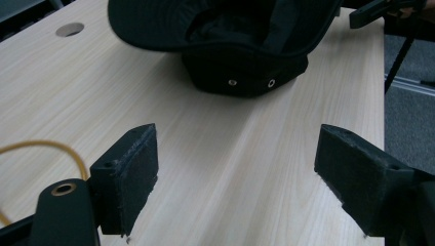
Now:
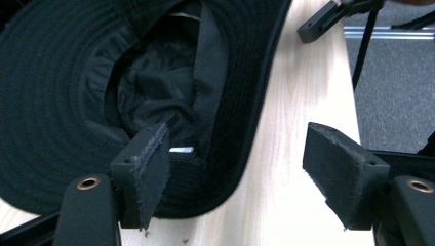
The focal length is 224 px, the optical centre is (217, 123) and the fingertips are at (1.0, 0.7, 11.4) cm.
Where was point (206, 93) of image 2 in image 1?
[277, 32]
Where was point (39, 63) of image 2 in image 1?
out of view
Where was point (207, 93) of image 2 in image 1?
[278, 32]
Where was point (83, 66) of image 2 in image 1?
[176, 6]
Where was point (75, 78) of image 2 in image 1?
[170, 11]
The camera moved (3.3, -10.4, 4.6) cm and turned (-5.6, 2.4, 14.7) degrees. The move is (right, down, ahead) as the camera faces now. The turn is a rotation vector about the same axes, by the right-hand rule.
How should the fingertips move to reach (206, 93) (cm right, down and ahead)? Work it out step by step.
In image 1: (277, 32)
Lens distortion: small
Without the rotation = (277, 32) rotated by (5.6, -2.4, -14.7) degrees = (241, -5)
Parallax in y = -5 - 93 = -98 px
Pixels from centre = -5 - 123 = -128 px
Depth = (focal length × move down - pixels from centre × move ahead) / parallax = (224 × (-10.4) - (-128) × 4.6) / (-98) = (-2329.6 - (-588.8)) / (-98) = -1740.8 / (-98) = 17.8 cm
Right of the camera = (x - centre x) × depth / focal length = (206 - 217) × 17.8 / 224 = -0.9 cm
Down from the camera = (y - centre y) × depth / focal length = (93 - 123) × 17.8 / 224 = -2.4 cm
From the fingertips = (right, down, depth) - fingertips = (-0.9, -2.4, 17.8) - (1.0, 0.7, 11.4) = (-1.9, -3.1, 6.4) cm
Between the fingers? no
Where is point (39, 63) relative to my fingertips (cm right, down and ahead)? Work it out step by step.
In image 1: out of view, so can't triangulate
Estimated depth ≈ 20.2 cm
Right of the camera ≈ -16.3 cm
Down from the camera ≈ -5.5 cm
From the fingertips = (right, down, depth) - fingertips = (-16.3, -5.5, 20.2) - (1.0, 0.7, 11.4) = (-17.3, -6.2, 8.8) cm
Between the fingers? no
